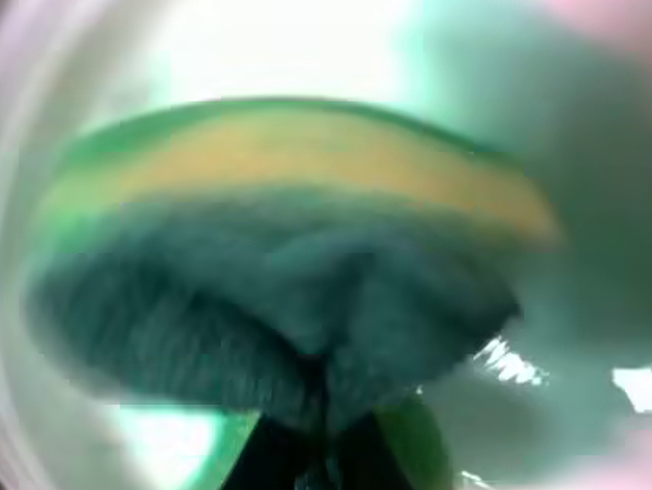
Of the spot at pixel [643, 130] and the spot at pixel [161, 407], which one is farther from the camera? Answer in a sentence.
Answer: The spot at pixel [161, 407] is farther.
How far apart are the spot at pixel [376, 84] and the spot at pixel [643, 130] in real space, point to point? Measure in centimeters. A rough figure will do. Tell me briefly.
Answer: Looks like 5 centimetres.
How far is the spot at pixel [376, 84] from me, looking through this camera? Measure in centimeters. A rough figure will do. Tell me briefly.
Answer: Looks like 8 centimetres.
How much distance lies between the spot at pixel [319, 402] and the spot at pixel [496, 339], point to point? Measure in centimeters. A rough figure will do. Tell me briefly.
Answer: Best guess: 4 centimetres.
depth of the spot at pixel [146, 79]
Measure in centimeters. A rough figure will do. Tell me briefly.
Answer: Somewhere near 8 centimetres.
How far into the scene is the spot at pixel [319, 402], counting from the camera? Measure in centimeters. A rough figure will do. Tell me briefly.
Answer: Maybe 8 centimetres.
What's the distance to the spot at pixel [496, 339] from the camera position? Measure in centimeters. A rough figure will do. Answer in a sentence.
Answer: It's about 10 centimetres away.
Depth of the spot at pixel [499, 90] from the viewer? Measure in centimeters. A rough figure will do. Answer in a sentence.
Answer: Its depth is about 8 centimetres.
